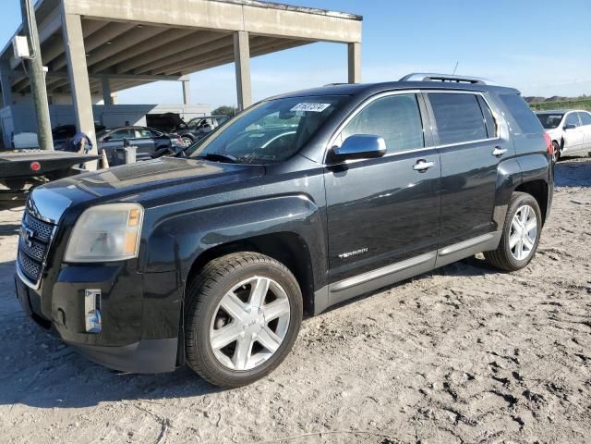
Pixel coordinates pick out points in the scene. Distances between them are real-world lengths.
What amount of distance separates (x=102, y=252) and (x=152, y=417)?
96cm

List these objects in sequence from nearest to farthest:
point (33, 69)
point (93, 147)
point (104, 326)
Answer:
point (104, 326)
point (33, 69)
point (93, 147)

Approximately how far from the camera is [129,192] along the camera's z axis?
9.03 feet

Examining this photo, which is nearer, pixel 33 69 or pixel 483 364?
pixel 483 364

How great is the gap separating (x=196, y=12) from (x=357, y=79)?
26.1 ft

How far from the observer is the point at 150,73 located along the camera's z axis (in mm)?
33500

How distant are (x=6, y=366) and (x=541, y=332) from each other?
12.4 feet

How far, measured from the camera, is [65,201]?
279 centimetres

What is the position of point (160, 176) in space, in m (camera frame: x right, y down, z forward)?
(-0.87, -0.29, 3.15)

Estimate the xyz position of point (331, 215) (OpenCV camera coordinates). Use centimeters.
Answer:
(24, -5, 324)

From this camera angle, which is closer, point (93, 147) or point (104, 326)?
point (104, 326)

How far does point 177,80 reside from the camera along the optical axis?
1391 inches

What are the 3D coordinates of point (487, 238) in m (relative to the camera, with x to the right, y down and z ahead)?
(1.75, 0.15, 4.46)

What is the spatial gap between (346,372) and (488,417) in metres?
0.87

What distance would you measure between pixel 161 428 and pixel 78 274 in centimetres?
93

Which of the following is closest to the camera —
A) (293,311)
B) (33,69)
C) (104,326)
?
(104,326)

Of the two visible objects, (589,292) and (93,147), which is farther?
(93,147)

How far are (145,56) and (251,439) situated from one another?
1092 inches

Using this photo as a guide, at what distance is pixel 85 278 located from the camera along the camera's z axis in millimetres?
2557

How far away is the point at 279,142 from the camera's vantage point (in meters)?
3.51

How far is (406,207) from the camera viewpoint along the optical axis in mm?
3672

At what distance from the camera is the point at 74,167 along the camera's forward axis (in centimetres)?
666

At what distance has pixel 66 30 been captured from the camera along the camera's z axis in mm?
14344
